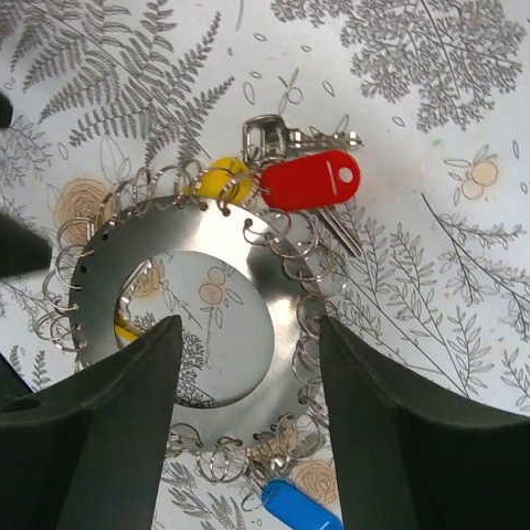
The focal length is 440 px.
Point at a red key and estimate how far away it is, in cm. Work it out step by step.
Location: (325, 179)
Edge pixels: (305, 157), (317, 208)
Apparent size = √((317 − 305)² + (208 − 157)²) = 52 px
Real size ≈ 2.2 cm
Depth = focal length × real size ÷ apparent size = 440 × 2.2 ÷ 52 = 18.6 cm
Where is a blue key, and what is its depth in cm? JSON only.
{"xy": [300, 512], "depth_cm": 23.0}
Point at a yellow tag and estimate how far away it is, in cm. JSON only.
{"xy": [214, 179], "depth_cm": 20.8}
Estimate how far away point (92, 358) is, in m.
0.241
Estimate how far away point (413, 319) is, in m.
0.197
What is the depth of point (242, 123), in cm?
19.9
